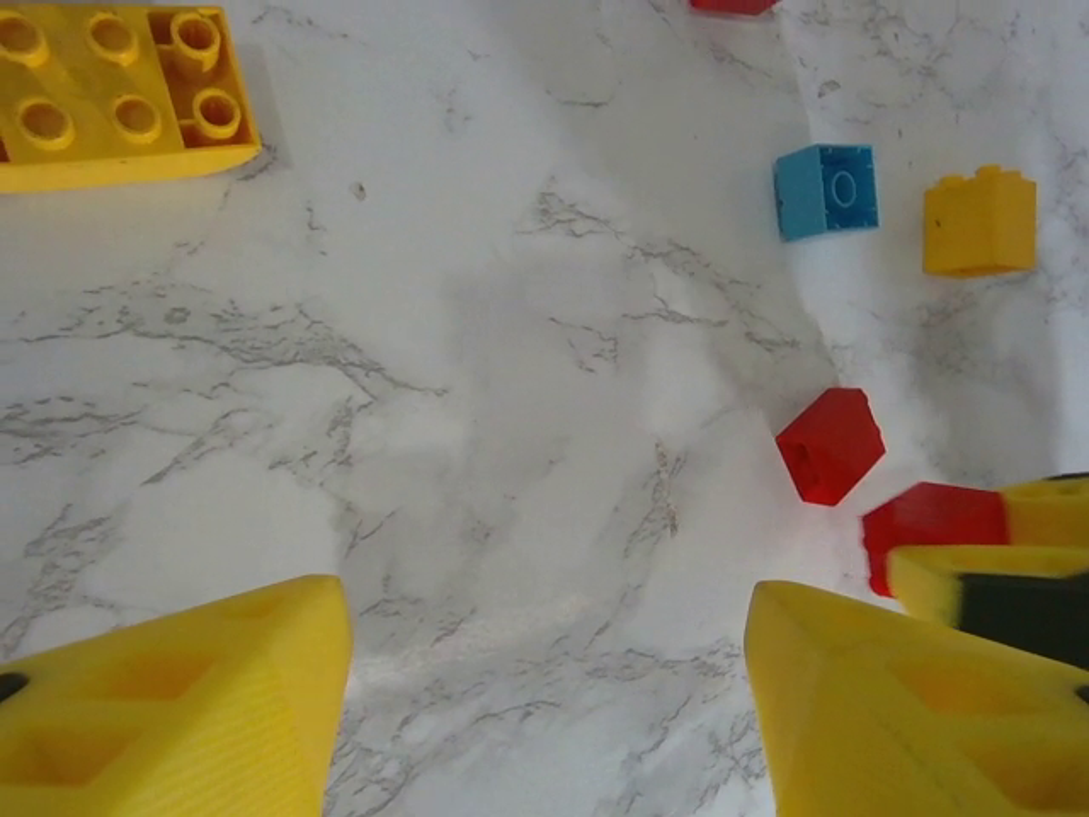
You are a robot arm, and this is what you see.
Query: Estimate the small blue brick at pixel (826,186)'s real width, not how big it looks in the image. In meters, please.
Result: 0.037 meters
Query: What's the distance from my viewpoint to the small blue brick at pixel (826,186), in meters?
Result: Around 0.243 meters.
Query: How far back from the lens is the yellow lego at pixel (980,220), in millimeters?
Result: Somewhere near 283 millimeters.
